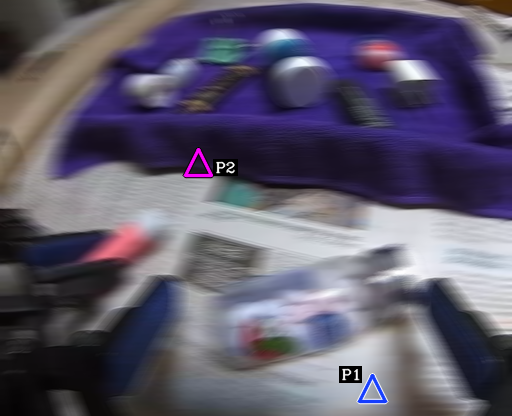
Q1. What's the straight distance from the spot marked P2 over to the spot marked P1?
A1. 158 millimetres

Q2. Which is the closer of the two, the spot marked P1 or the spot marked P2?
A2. the spot marked P1

